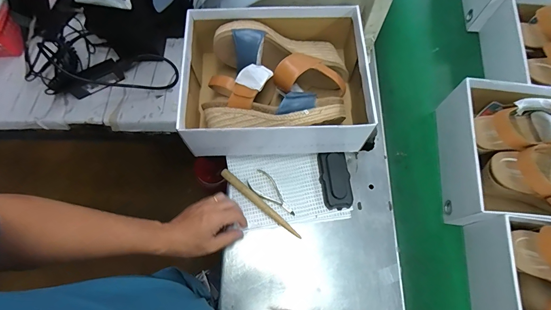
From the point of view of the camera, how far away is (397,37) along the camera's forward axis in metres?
0.698

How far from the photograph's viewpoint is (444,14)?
29.34 inches

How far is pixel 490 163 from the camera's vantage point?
50.4 centimetres

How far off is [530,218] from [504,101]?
22.8 cm

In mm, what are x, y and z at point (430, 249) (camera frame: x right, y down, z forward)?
(269, 166, 532)

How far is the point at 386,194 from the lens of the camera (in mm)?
549

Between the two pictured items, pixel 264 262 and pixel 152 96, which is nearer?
pixel 264 262

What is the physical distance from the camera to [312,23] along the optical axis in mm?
567

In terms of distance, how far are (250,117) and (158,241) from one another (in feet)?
0.774

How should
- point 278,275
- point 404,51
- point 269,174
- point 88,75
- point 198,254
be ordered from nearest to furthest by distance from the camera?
point 198,254 < point 278,275 < point 269,174 < point 88,75 < point 404,51

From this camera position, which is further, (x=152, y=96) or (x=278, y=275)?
(x=152, y=96)

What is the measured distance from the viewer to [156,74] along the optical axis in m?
0.682

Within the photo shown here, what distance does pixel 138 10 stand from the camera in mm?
730

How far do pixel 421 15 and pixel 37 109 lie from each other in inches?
35.01

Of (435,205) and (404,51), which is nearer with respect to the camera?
(435,205)

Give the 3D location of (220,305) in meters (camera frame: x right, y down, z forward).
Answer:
(-0.087, 0.240, 0.482)

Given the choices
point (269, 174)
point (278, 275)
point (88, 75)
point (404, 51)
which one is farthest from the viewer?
point (404, 51)

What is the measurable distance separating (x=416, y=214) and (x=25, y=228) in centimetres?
56.3

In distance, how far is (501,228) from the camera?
1.472ft

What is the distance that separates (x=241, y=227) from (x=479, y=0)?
67.7cm

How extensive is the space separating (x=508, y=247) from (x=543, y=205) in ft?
0.525

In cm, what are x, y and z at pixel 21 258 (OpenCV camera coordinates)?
(-25.1, 10.3, 29.9)

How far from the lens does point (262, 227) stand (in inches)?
20.79
